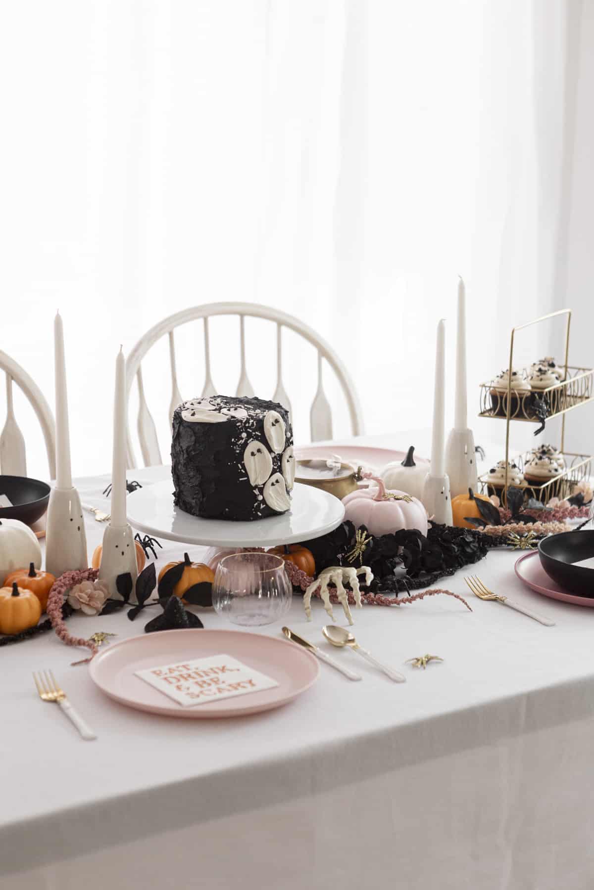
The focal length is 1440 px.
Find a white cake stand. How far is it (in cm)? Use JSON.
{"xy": [230, 533], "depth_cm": 186.0}
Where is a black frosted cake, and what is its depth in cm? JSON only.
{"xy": [232, 458], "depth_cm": 191.9}
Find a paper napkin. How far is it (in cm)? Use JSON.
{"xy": [205, 680], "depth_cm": 165.1}
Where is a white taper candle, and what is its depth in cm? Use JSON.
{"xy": [61, 409], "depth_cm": 187.7}
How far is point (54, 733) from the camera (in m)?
1.57
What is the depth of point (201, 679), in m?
1.65
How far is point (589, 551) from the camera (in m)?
2.01
